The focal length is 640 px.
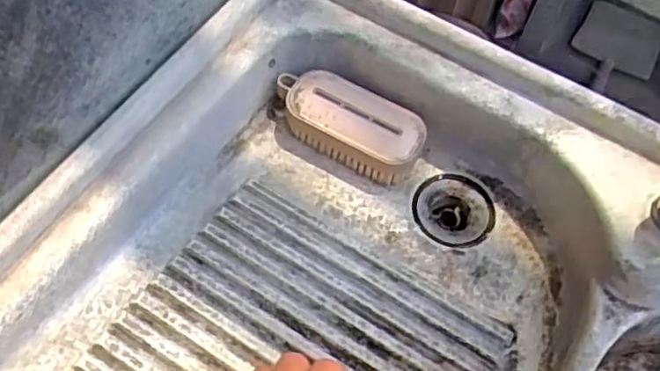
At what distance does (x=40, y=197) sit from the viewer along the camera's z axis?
1.409 ft

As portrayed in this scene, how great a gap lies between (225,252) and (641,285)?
30.3cm

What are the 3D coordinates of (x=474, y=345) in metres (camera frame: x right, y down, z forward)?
(0.107, 0.118, 0.474)

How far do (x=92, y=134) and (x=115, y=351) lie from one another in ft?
0.501

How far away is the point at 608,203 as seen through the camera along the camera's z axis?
470mm

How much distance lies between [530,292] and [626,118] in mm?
153

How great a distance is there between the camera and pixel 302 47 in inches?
21.66

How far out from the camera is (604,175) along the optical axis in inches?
18.93

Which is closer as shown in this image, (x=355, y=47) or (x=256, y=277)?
(x=256, y=277)

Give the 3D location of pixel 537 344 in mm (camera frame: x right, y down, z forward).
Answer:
(157, 120, 486)

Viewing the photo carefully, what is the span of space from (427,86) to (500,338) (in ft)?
0.688

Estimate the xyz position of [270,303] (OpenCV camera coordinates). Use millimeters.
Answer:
(-44, 88, 474)

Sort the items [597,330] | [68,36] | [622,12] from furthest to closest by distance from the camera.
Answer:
1. [622,12]
2. [597,330]
3. [68,36]

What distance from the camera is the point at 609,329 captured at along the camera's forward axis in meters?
0.453

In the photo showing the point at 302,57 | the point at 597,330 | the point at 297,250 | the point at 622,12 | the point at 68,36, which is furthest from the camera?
the point at 622,12

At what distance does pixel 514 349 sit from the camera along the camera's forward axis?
0.481 metres

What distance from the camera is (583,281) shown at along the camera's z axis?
481mm

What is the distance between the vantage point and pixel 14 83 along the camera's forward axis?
0.383 m

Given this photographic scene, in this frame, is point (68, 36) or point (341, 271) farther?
point (341, 271)

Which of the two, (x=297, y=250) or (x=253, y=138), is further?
(x=253, y=138)

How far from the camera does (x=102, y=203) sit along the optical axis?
0.452m

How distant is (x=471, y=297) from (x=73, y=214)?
30.1 centimetres

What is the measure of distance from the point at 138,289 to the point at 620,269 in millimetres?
348
